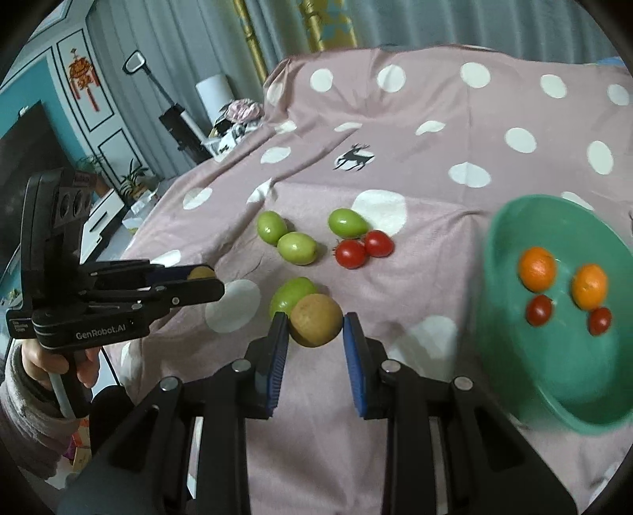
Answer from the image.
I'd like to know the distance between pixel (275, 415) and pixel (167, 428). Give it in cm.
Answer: roughly 14.0 centimetres
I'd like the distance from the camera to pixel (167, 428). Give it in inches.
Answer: It's 1.8 inches away.
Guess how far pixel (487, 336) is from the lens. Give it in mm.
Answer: Its depth is about 115 millimetres.
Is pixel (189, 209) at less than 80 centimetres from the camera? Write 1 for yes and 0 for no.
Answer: 1
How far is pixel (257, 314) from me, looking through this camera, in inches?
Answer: I'd say 9.4 inches.
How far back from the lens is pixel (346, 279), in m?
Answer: It's roughly 0.240 metres from the lens.
